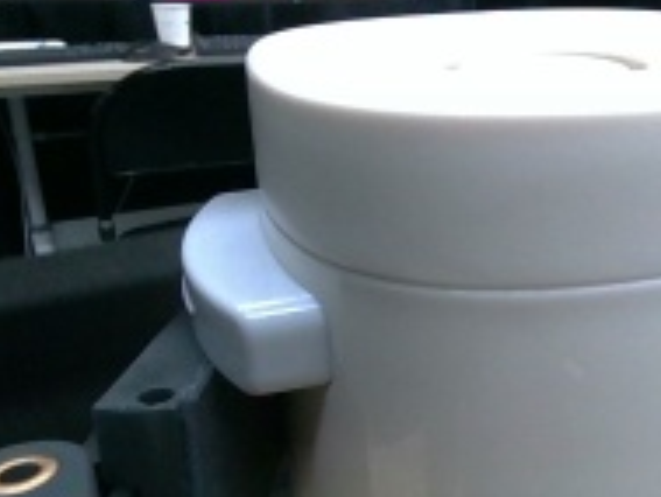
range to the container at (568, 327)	5.9 centimetres
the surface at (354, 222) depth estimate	6.4 centimetres
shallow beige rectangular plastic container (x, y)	No shallow beige rectangular plastic container in view
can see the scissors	No
